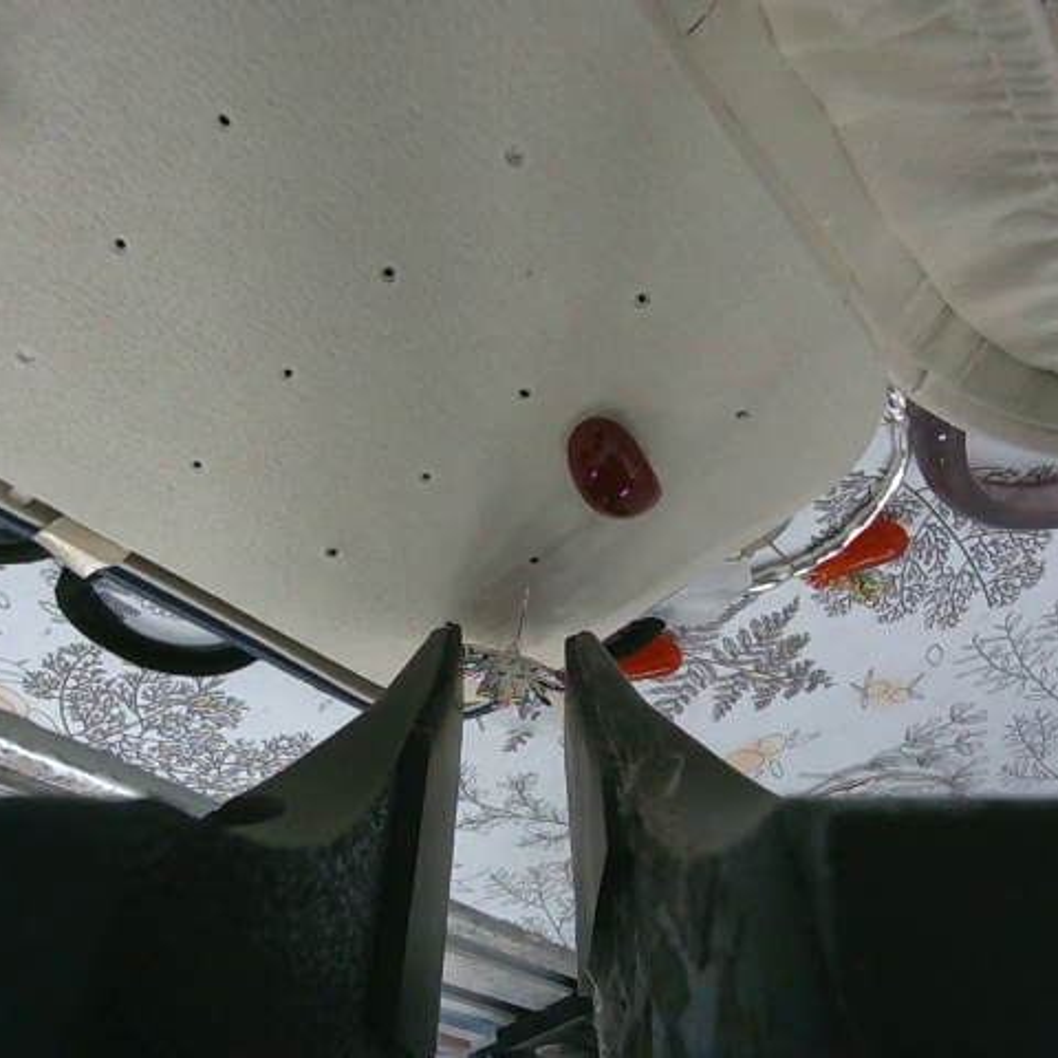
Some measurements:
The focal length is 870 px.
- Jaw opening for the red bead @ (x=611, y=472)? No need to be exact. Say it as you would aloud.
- One centimetre
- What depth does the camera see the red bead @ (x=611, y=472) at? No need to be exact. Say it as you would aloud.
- Thirteen centimetres
